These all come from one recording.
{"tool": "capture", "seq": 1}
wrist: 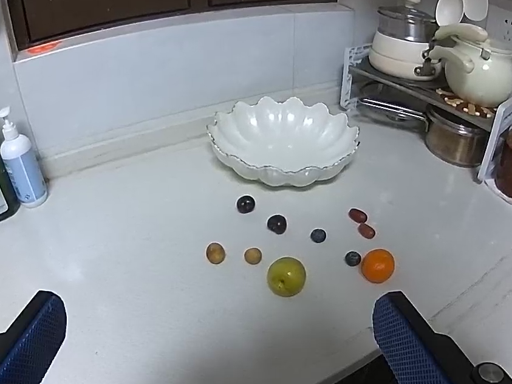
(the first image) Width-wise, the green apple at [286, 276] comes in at 2 inches.
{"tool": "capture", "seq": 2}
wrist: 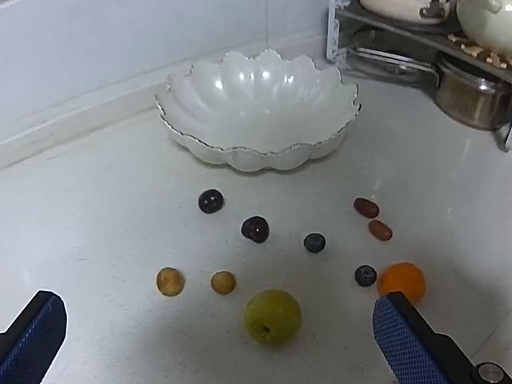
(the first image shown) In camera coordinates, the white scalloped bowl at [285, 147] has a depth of 29 inches.
